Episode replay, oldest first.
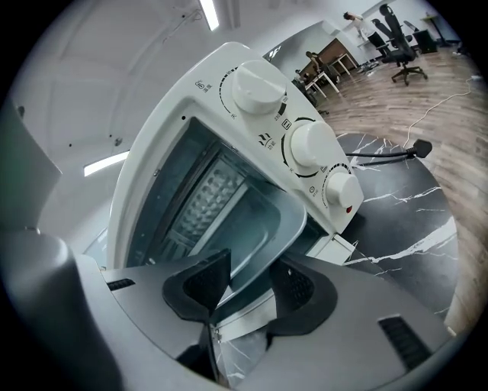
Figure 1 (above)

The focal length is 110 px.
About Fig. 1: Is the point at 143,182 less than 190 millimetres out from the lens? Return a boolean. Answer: true
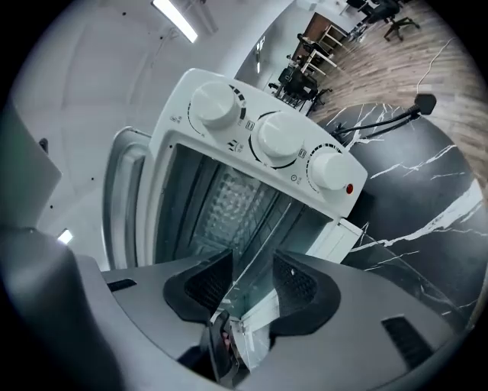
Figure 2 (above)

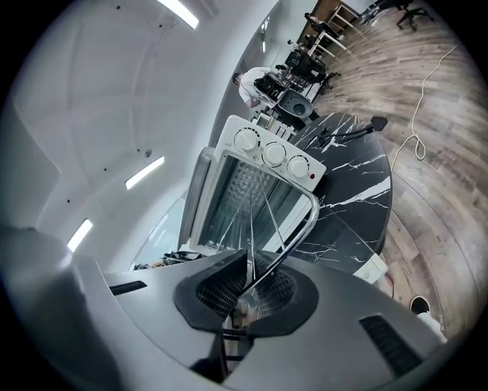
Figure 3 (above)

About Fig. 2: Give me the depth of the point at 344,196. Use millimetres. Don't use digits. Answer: one hundred fourteen millimetres
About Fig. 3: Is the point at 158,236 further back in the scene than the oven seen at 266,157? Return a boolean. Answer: true
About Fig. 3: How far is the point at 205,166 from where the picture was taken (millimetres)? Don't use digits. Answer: two hundred thirty-one millimetres
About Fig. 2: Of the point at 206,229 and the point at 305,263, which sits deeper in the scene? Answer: the point at 206,229
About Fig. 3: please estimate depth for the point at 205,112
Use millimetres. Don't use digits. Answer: two thousand six hundred seventy-nine millimetres
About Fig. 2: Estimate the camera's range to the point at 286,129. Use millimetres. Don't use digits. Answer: seventy-eight millimetres
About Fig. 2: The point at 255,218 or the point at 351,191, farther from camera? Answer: the point at 255,218
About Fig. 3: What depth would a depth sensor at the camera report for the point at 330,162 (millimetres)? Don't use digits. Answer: two hundred sixty-five millimetres
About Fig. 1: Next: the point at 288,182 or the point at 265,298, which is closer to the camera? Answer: the point at 288,182
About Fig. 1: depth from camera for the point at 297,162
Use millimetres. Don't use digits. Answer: ninety-one millimetres
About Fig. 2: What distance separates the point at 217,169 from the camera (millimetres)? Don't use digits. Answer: two hundred ninety-three millimetres
